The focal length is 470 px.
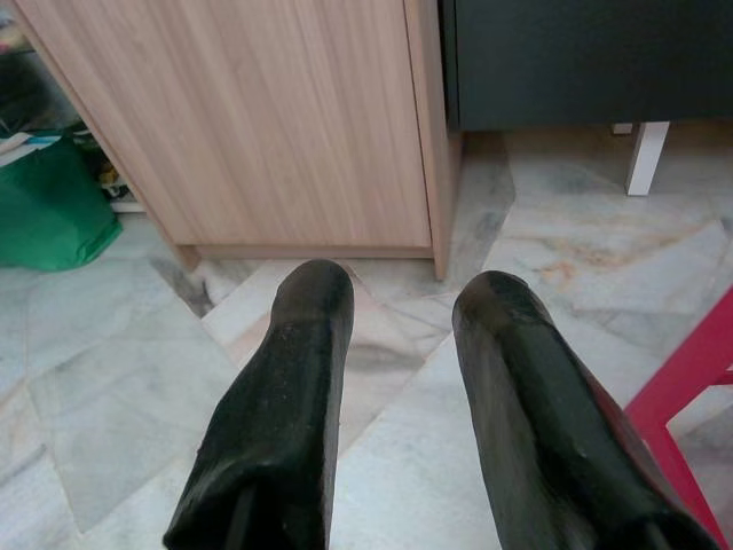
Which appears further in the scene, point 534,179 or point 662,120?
point 534,179

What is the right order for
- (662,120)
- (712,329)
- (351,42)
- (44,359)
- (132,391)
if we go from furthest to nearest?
(44,359), (132,391), (662,120), (351,42), (712,329)

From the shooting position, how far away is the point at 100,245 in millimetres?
1185

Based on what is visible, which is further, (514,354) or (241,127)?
(241,127)

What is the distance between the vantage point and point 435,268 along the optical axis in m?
0.88

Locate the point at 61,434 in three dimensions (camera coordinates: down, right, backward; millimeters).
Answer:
(286, -543, -816)

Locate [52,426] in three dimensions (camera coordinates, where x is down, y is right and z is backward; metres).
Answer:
(0.277, -0.571, -0.833)

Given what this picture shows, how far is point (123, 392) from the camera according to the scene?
0.86 meters

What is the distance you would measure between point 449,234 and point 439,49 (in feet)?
1.09

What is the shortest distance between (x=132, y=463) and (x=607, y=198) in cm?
103.8

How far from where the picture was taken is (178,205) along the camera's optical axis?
2.975 feet

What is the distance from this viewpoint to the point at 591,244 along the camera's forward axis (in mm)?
901

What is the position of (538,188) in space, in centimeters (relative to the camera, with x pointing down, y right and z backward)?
(-19.2, 38.7, -104.4)

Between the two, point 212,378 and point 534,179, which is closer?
point 212,378

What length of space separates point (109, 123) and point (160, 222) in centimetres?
22.5

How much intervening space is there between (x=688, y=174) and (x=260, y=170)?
897 mm

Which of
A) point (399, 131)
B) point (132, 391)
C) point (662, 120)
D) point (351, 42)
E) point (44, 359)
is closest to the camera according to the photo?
point (351, 42)

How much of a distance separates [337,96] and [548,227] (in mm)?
532

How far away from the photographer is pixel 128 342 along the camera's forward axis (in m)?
0.94

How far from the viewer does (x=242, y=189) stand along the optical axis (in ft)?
2.75

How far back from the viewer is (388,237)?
33.40 inches

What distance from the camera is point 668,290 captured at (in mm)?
800

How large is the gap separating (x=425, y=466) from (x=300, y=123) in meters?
0.54
